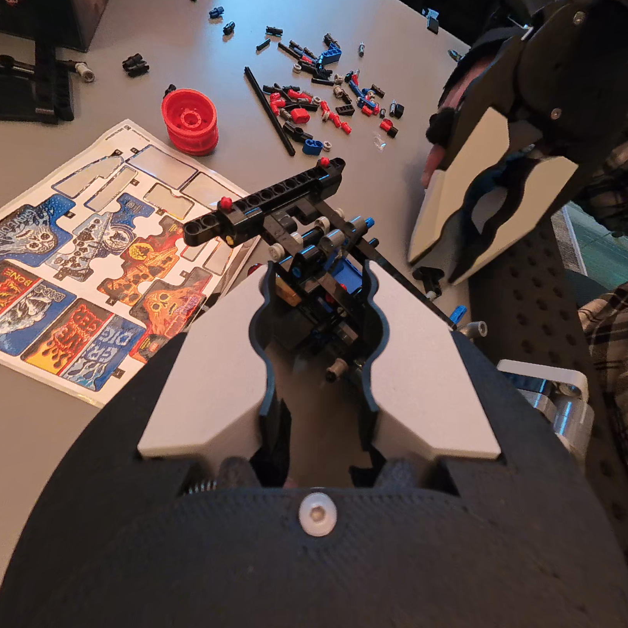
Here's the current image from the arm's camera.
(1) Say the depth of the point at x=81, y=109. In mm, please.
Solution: 182 millimeters
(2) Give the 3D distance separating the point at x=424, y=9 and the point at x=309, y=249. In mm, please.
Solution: 1814 millimeters
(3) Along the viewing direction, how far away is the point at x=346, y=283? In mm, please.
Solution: 151 millimeters
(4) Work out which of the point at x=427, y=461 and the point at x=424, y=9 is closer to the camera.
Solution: the point at x=427, y=461
